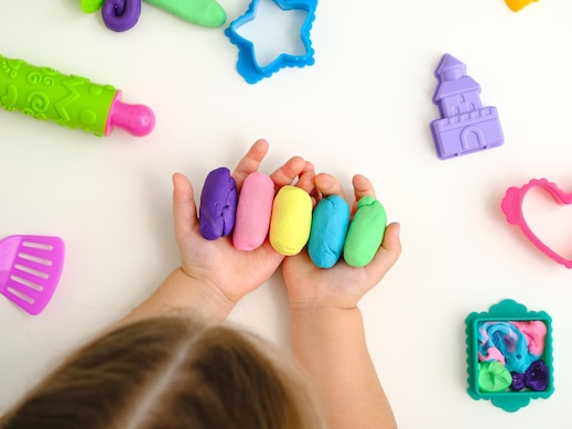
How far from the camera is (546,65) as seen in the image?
720mm

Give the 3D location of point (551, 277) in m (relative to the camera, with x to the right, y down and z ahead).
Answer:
(0.28, 0.07, 0.70)

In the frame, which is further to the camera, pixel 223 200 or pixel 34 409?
pixel 223 200

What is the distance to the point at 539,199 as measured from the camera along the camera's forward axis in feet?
2.33

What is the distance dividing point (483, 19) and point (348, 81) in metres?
0.16

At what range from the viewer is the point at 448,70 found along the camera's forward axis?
70 centimetres

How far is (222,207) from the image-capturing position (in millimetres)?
644

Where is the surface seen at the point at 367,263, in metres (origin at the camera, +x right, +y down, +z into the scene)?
(0.08, 0.05, 0.66)

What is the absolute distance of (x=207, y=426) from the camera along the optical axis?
0.43 meters

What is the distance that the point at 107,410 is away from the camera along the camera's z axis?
0.42m

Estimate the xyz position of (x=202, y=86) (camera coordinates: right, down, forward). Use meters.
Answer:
(-0.09, -0.14, 0.72)

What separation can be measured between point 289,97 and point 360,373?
300mm

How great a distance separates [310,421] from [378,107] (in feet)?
1.16

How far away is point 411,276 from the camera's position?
70 centimetres

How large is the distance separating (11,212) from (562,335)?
1.96 feet

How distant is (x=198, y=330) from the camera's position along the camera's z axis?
19.5 inches

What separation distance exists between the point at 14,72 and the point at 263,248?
0.31 metres

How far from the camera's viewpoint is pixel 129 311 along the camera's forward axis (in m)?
0.69

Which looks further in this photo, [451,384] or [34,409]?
[451,384]

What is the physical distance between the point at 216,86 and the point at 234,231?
0.17 meters
